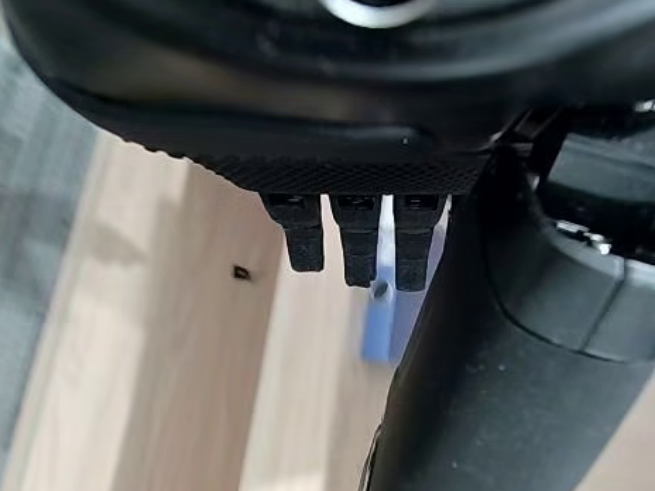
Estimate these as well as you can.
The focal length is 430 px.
the point at (497, 361) range from camera - 62 millimetres.
depth at the point at (654, 136) - 50 millimetres.
measured depth of the point at (487, 436) - 68 millimetres.
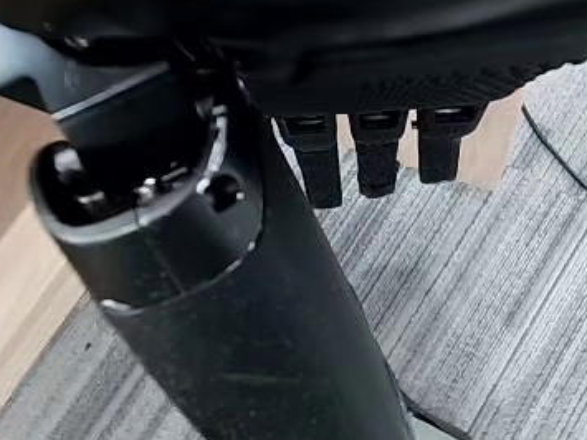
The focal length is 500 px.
the point at (379, 414) range from camera - 122 millimetres.
depth at the point at (166, 187) - 78 millimetres.
measured depth of the point at (434, 240) - 582 millimetres.
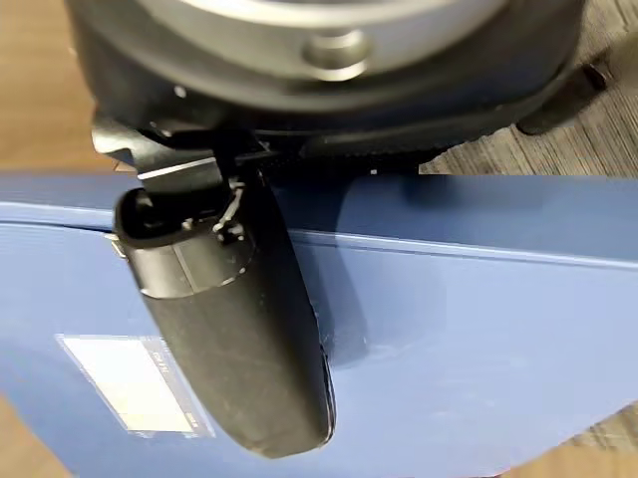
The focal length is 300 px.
the point at (148, 392) range from camera - 152 millimetres.
depth at the point at (53, 447) - 198 millimetres.
measured depth of the point at (320, 140) - 56 millimetres.
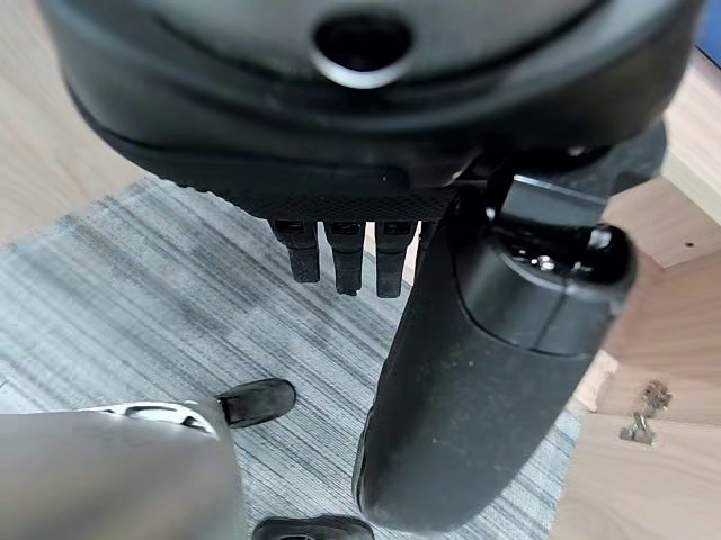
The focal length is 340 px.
the point at (100, 441) range from camera - 183 millimetres.
depth at the point at (95, 441) - 181 millimetres.
measured depth of the point at (341, 281) - 178 millimetres.
